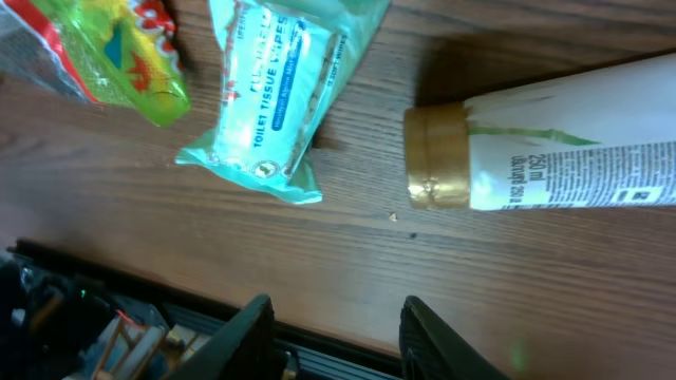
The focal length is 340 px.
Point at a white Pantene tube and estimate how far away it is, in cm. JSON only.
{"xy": [562, 143], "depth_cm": 12.4}
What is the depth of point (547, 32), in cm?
13.7
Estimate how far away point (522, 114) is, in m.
0.13
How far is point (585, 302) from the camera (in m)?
0.22
